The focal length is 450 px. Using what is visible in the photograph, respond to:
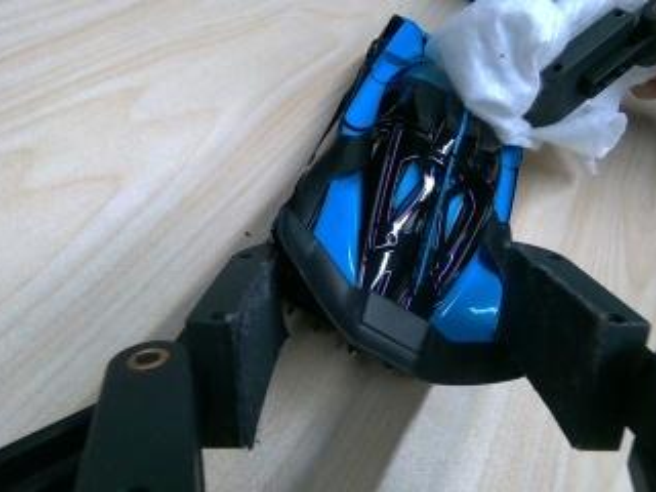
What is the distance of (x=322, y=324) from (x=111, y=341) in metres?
0.053

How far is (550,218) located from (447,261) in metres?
0.103

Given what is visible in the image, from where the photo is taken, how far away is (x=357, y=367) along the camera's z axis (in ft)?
0.404

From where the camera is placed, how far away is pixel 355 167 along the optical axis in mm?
101

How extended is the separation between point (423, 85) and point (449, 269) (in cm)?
6.1

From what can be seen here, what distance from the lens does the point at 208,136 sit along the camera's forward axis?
0.487ft

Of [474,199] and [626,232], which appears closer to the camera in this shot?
[474,199]

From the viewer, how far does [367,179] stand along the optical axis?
4.01 inches

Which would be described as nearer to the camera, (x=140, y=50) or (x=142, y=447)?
(x=142, y=447)

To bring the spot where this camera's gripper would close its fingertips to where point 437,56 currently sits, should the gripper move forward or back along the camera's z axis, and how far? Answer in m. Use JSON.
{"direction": "forward", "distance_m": 0.019}

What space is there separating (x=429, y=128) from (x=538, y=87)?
0.147 feet

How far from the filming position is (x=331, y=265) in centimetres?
8.7

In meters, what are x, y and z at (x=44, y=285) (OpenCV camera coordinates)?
(-0.069, 0.010, 0.112)

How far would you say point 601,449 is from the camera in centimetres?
7.0

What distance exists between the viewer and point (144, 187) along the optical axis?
13.2 centimetres

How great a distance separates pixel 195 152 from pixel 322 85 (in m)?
0.063

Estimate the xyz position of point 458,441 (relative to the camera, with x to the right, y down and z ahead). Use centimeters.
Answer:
(3.6, 5.4, 12.0)

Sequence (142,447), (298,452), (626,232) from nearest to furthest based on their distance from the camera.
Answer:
(142,447) < (298,452) < (626,232)

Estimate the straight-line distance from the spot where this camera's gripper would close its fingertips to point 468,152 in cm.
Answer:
4.8

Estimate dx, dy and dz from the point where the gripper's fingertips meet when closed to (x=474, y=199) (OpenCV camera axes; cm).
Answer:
(2.2, -1.9, 0.1)

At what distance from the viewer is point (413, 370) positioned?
3.33 inches

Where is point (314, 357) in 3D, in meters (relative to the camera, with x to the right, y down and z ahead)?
(-0.003, 0.030, 0.121)

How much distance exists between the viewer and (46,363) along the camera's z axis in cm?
10.3

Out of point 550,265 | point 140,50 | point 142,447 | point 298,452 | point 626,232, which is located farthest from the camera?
point 626,232

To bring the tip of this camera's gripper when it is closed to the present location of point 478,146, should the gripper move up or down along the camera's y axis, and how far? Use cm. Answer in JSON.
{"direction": "up", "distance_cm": 3.8}

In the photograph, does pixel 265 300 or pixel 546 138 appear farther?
pixel 546 138

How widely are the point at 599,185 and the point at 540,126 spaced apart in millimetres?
71
